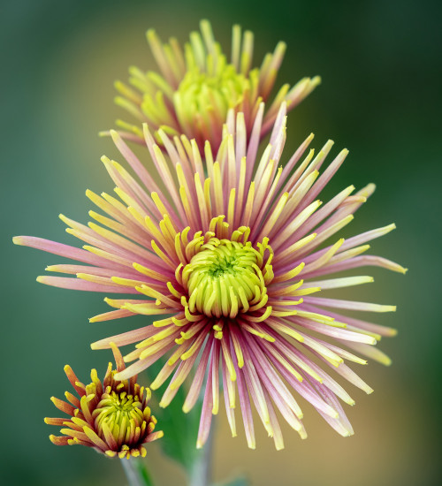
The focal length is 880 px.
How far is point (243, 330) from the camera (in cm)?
19.3
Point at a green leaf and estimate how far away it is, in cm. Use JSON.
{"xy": [176, 424], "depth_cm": 23.5}
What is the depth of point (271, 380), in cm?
18.2
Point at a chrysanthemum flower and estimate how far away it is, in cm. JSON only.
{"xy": [232, 277], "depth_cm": 19.1}
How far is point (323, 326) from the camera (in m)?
0.19
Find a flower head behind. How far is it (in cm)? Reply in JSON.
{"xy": [204, 87], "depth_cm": 21.5}
